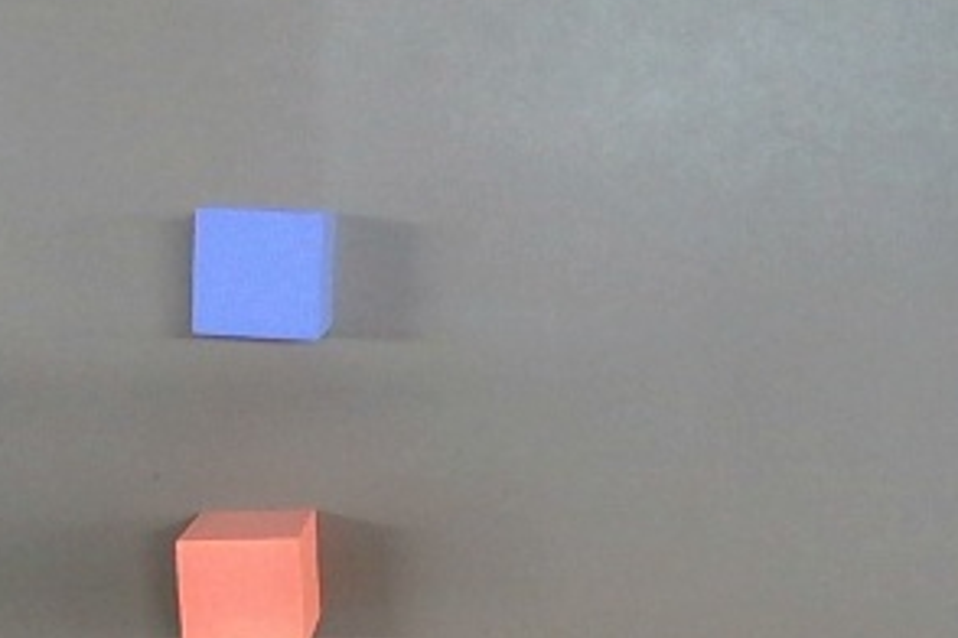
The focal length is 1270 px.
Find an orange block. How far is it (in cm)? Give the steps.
Position in the image: (246, 561)
Edge pixels: (180, 584), (317, 584)
Apparent span = 317 − 180 = 137 px
Real span ≈ 6.8 cm
Depth = focal length × real span ÷ apparent span = 1270 × 6.8 ÷ 137 = 63.0 cm
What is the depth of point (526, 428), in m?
0.666
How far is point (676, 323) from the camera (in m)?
0.652
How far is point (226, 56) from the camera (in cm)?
63.3
